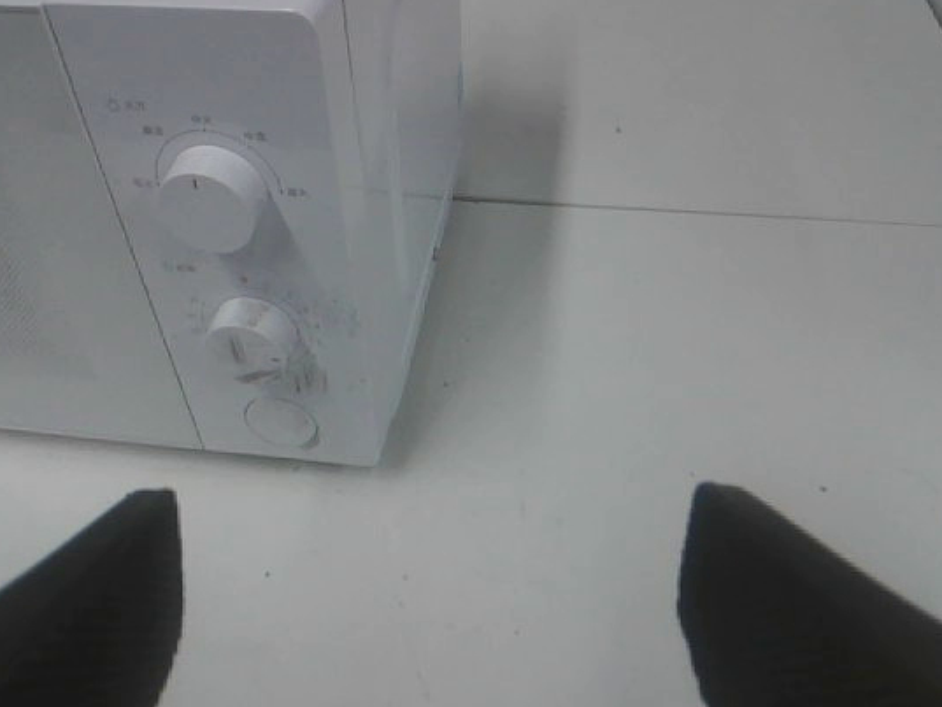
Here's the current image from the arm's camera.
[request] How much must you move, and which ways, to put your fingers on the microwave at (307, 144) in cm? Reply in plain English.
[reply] Looks like 3.9 centimetres to the left, 2.1 centimetres up and 21.1 centimetres forward.
